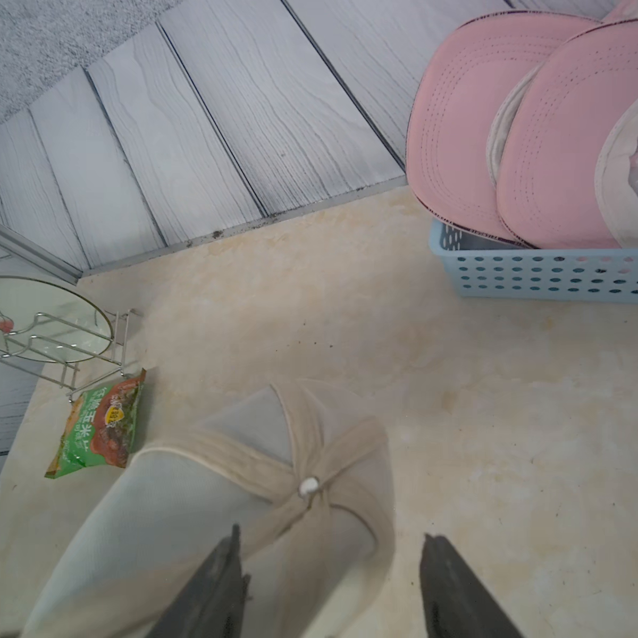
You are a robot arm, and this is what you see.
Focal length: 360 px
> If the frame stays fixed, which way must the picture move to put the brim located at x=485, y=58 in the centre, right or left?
left
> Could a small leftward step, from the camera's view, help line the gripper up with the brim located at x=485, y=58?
no
